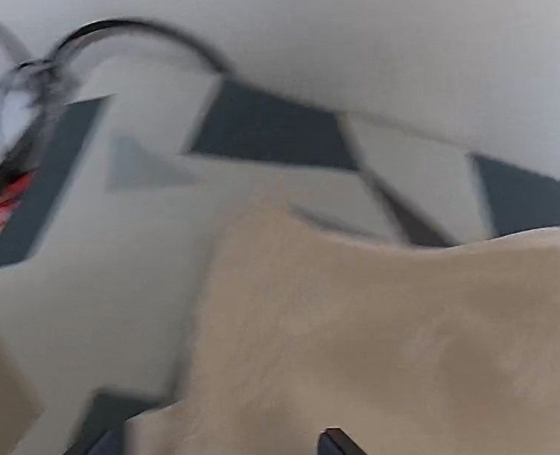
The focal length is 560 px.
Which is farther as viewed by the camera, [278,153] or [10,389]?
[278,153]

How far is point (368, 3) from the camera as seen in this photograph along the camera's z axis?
335 mm

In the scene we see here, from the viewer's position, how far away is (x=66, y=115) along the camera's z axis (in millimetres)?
337

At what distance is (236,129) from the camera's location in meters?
0.348

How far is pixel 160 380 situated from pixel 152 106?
7.64 inches

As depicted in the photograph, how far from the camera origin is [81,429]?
0.203 m

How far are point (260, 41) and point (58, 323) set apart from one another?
23.0 centimetres

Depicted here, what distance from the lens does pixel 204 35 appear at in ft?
1.201

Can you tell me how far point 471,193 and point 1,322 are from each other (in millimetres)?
281

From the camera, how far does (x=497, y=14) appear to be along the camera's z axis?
0.323 meters

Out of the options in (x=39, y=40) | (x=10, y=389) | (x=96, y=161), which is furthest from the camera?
(x=39, y=40)

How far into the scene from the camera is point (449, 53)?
34.7 cm

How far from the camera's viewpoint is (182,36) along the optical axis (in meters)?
0.366

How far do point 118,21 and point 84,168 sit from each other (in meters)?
0.122

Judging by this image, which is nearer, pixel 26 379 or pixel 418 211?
pixel 26 379

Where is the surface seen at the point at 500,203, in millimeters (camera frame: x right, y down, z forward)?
(142, -19, 340)

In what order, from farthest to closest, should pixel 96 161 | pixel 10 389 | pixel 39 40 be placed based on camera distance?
pixel 39 40
pixel 96 161
pixel 10 389

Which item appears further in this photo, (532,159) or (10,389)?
(532,159)

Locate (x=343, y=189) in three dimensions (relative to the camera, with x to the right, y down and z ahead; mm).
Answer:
(37, -22, 323)

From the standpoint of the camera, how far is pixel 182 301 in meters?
0.255

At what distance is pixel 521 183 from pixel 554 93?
2.73 inches

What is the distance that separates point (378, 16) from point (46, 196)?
0.233 metres

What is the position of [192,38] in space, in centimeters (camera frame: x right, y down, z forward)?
(-5.7, -13.2, 36.7)
